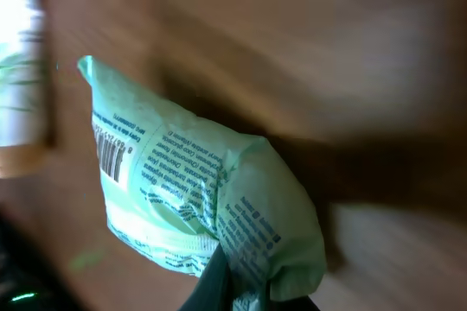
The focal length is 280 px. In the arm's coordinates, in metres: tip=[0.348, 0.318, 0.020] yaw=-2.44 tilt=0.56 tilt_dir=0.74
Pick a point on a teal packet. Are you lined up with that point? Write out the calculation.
Teal packet: at (202, 188)
Going straight down, the gripper lands at: (282, 217)
Gap right in the picture: about -0.014 m
Gap up in the picture: about 0.025 m
Picture right, in the arm's axes = (cos(yaw), sin(yaw)) = (cos(-2.44), sin(-2.44)) = (-0.764, -0.645)
Picture up, in the arm's axes = (-sin(yaw), cos(yaw)) = (0.645, -0.764)
Move = gap right * picture right + gap up * picture up = -0.014 * (-0.764, -0.645) + 0.025 * (0.645, -0.764) = (0.027, -0.010) m
Goal = tip + move = (0.348, 0.318) + (0.027, -0.010) = (0.375, 0.308) m
Distance to move = sqrt(0.027^2 + (-0.010)^2) = 0.029 m
Lined up (within 0.02 m)? 0.029 >= 0.02, so no
